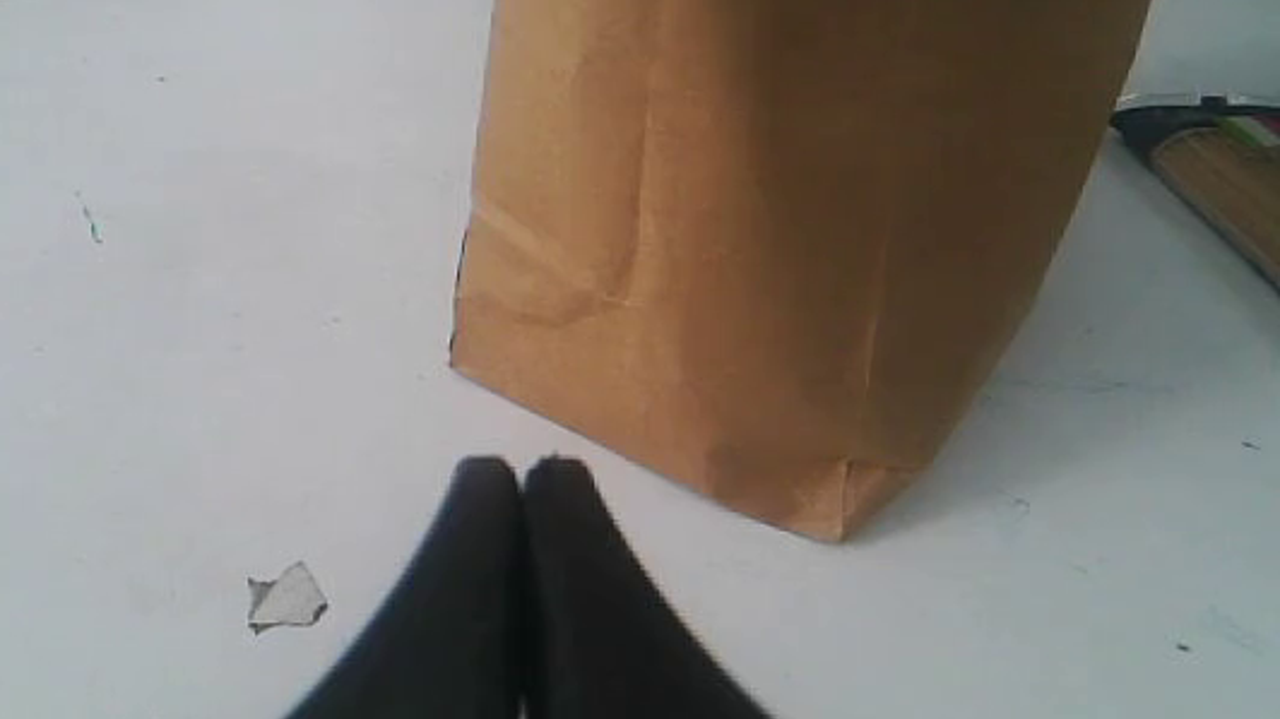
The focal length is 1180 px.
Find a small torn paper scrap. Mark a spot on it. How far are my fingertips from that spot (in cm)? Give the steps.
Where the fingertips would meet: pixel (522, 543), depth ≈ 12.0 cm
Small torn paper scrap: pixel (287, 599), depth ≈ 31.4 cm
Forward = object depth - fingertip depth = 31.4 - 12.0 = 19.4 cm
Right of the fingertips ≈ -5.9 cm
Down from the fingertips ≈ 6.6 cm
Distance = √(forward² + right² + down²) = √(19.4² + (-5.9)² + 6.6²) = 21.3 cm
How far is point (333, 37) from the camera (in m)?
0.635
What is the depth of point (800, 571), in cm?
33.2
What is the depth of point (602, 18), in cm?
29.2
